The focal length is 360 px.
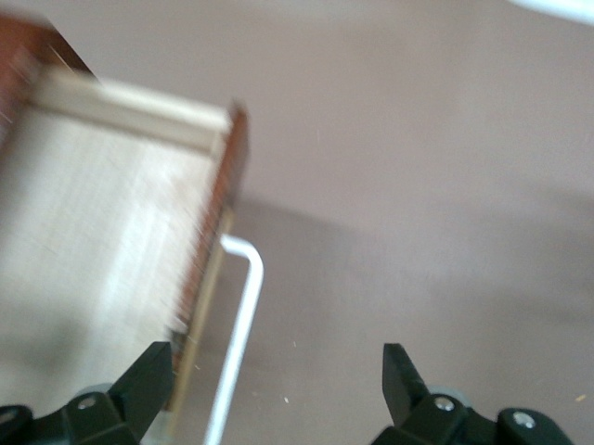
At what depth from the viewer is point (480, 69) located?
0.464 metres

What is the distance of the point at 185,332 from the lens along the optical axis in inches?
8.05

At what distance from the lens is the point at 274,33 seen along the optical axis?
1.501ft

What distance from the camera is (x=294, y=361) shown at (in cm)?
38.0

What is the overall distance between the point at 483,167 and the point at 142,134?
0.382 m

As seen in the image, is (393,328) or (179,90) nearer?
(393,328)

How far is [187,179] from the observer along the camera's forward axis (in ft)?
0.819

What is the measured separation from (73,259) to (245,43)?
0.343 meters

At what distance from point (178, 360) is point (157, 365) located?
71 millimetres

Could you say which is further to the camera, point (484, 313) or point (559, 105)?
point (559, 105)

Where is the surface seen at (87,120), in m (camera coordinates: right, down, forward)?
(-0.149, -0.075, 0.250)

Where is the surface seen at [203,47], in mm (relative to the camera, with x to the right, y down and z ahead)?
(-121, -224, 448)

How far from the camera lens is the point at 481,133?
44.6 cm

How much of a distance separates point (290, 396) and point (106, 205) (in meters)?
0.261

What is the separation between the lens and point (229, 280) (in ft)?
1.288

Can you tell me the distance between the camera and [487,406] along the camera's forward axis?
0.382m

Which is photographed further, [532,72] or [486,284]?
[532,72]

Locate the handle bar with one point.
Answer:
(238, 335)
